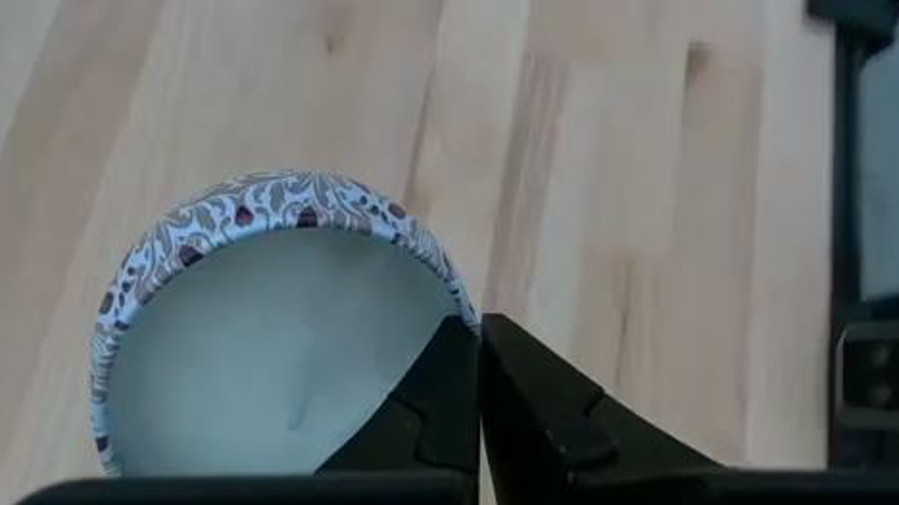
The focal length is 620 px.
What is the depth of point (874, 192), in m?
0.35
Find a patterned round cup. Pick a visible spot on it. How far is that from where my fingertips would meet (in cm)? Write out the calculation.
Where the fingertips would meet: pixel (468, 337), depth ≈ 11.0 cm
Patterned round cup: pixel (300, 283), depth ≈ 9.9 cm
Ahead = object depth - fingertip depth = 9.9 - 11.0 = -1.1 cm
Right of the fingertips ≈ -2.8 cm
Down from the fingertips ≈ -1.0 cm
Total distance = √(ahead² + right² + down²) = √((-1.1)² + (-2.8)² + (-1.0)²) = 3.2 cm
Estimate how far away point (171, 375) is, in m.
0.10
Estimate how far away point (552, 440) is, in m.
0.06
